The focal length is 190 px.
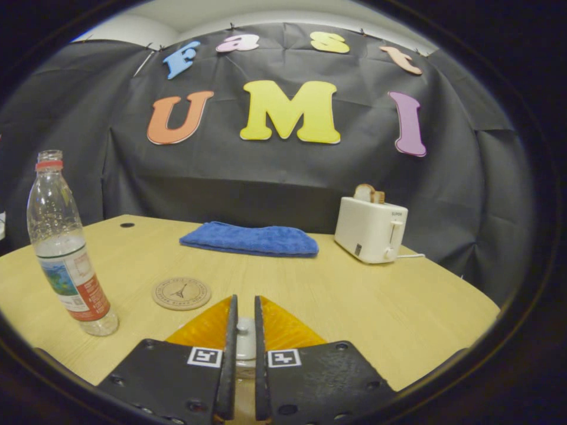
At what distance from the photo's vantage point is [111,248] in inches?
13.25

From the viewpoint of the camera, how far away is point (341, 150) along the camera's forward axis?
636 millimetres

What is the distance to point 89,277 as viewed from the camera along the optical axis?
103 millimetres

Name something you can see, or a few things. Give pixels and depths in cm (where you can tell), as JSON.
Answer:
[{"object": "small white teapot lid", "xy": [243, 337]}, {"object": "wooden bench", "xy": [343, 307], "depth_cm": 26.3}]

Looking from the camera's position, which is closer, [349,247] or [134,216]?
[349,247]

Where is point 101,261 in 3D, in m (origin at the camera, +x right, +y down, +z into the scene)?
(-0.376, 0.110, 0.260)

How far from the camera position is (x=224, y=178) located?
0.678m

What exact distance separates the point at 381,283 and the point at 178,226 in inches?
26.18

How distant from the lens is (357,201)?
523 mm

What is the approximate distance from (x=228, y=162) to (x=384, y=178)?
57.2 cm

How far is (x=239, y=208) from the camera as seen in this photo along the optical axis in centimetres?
70.9

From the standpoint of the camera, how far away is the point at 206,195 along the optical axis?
699 mm

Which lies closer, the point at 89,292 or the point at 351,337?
the point at 89,292

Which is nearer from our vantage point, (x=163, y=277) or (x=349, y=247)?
(x=163, y=277)

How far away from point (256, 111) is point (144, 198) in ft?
2.059

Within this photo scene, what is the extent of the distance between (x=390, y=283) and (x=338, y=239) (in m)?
0.284

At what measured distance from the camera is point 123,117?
548 mm

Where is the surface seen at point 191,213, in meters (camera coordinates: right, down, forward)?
(-0.366, 0.001, 0.722)
